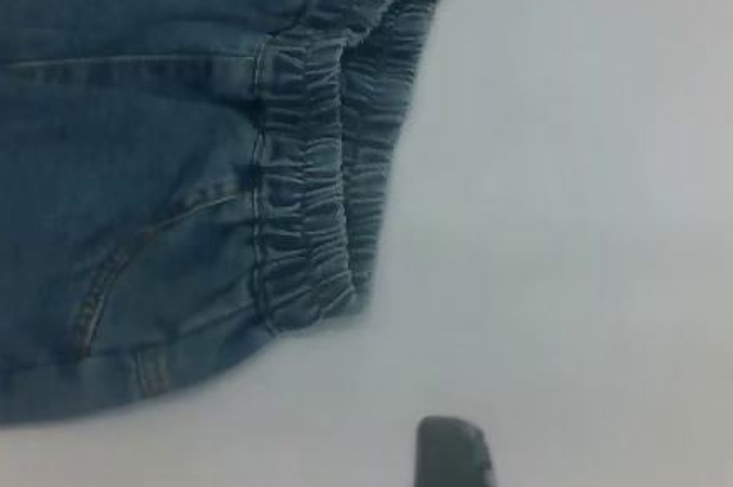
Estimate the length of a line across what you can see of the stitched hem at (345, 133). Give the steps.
Actual span: about 6.8 cm
Edges: (264, 113), (393, 145)
Span in the image = sqrt((393 - 264)^2 + (145 - 113)^2) = 133 px
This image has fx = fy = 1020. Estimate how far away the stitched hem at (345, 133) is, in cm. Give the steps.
Depth = focal length * actual span / span in the image = 1020 * 6.8 / 133 = 52.2 cm
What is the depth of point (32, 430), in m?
0.459
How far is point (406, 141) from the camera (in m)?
0.526
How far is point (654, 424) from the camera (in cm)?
44.6
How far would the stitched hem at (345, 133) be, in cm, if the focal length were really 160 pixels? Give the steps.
Depth = focal length * actual span / span in the image = 160 * 6.8 / 133 = 8.2 cm
